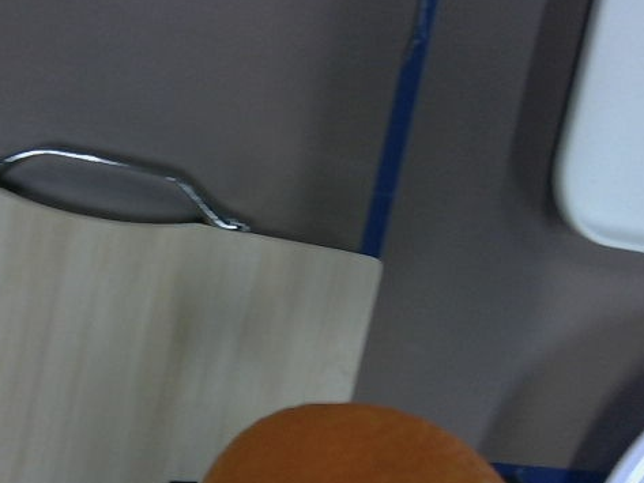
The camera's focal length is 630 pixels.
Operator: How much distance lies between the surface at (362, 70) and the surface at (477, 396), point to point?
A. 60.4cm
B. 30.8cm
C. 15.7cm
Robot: C
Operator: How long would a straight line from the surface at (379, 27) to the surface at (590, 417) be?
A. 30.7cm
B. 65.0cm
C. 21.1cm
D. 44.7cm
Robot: C
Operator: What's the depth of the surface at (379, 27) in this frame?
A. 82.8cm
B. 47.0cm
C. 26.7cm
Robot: C
